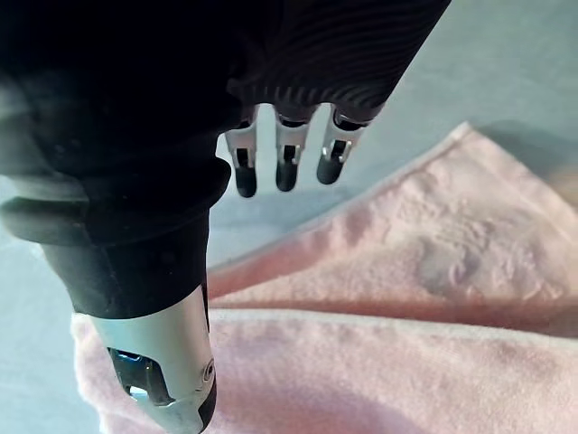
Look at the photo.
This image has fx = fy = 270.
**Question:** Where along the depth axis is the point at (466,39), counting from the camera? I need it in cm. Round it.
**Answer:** Approx. 26 centimetres.

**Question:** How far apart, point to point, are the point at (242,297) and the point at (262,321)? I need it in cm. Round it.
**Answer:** Approx. 3 centimetres.

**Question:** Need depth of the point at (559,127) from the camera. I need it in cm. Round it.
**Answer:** Approx. 25 centimetres.

